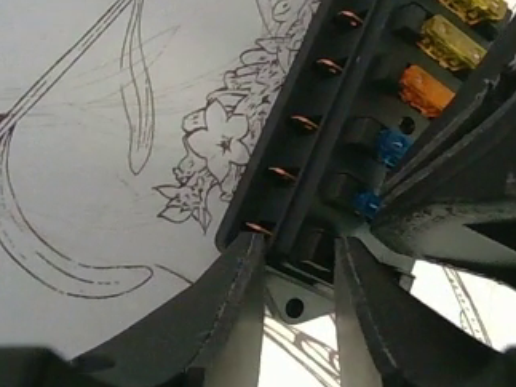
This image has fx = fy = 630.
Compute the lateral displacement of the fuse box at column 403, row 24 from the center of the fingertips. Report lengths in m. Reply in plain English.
That's 0.032 meters to the right.

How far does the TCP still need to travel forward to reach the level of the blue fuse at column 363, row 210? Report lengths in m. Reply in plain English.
Roughly 0.007 meters.

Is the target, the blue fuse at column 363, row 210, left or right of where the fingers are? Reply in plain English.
Right, judging by the image.

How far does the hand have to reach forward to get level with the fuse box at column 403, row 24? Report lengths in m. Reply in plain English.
0.049 meters in the pointing direction.

